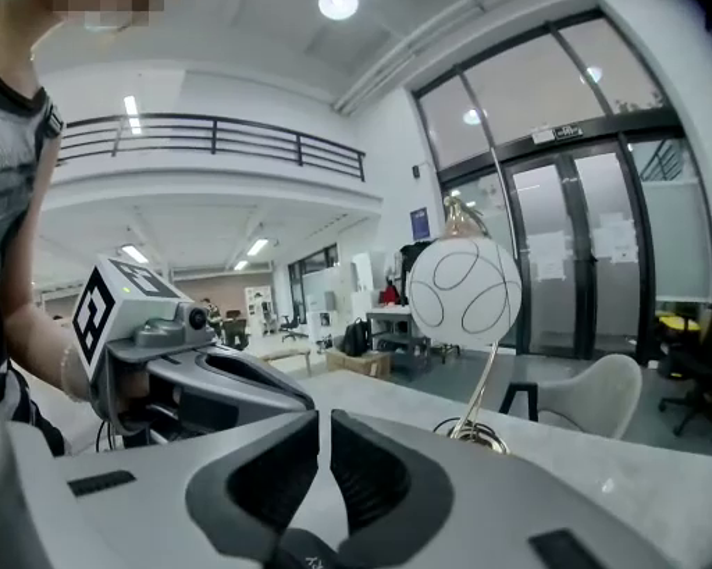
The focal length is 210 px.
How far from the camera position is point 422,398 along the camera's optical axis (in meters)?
0.523

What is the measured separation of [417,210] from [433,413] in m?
2.993

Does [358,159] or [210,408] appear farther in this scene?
[358,159]

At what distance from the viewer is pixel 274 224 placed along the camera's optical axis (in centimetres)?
376.5

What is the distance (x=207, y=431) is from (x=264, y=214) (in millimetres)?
3393

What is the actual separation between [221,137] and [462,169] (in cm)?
322.3

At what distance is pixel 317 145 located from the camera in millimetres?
3012

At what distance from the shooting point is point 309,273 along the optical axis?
465.5cm

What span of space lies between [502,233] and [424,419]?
113.66 inches

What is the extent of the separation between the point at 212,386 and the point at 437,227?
3088 mm

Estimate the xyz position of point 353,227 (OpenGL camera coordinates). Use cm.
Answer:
(-2.9, 107.5, -394.3)

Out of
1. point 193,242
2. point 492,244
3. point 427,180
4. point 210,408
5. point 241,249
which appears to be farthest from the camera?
point 241,249

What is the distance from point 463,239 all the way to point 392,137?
12.401ft

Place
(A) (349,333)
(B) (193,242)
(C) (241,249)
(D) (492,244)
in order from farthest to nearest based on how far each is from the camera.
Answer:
1. (C) (241,249)
2. (B) (193,242)
3. (A) (349,333)
4. (D) (492,244)

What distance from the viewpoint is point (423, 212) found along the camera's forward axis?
2.946 meters

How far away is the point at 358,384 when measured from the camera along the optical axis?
0.648m

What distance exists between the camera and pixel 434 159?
3.015 m

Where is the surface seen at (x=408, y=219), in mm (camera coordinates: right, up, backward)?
(787, 982, -3127)

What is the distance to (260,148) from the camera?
2.449 m

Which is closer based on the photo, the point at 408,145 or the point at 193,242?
the point at 408,145

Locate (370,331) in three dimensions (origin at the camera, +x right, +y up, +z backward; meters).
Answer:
(0.179, -0.560, -2.459)

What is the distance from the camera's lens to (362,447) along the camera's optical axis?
0.234ft

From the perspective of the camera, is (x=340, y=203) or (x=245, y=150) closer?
(x=245, y=150)
